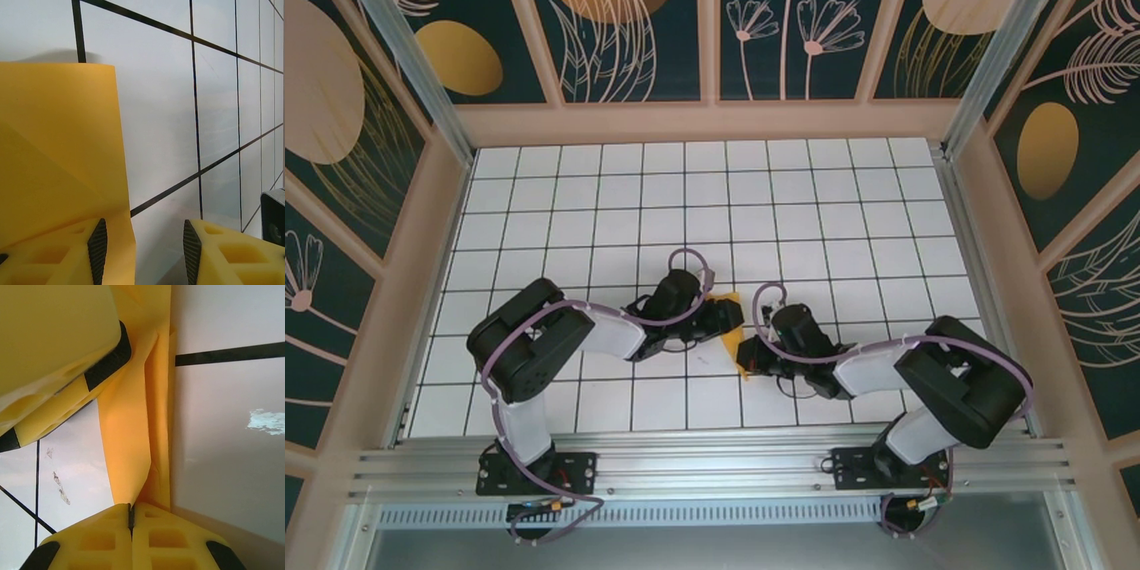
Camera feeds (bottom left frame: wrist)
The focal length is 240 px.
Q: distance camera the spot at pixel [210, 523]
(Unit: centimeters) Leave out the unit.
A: 7.9
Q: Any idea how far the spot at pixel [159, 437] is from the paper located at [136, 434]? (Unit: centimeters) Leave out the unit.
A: 1.0
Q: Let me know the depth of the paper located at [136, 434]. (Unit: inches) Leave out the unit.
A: 3.6
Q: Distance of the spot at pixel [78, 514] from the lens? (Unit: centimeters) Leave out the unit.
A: 12.8
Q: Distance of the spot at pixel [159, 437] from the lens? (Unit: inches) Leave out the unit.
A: 3.4
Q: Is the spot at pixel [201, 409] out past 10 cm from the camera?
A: No.
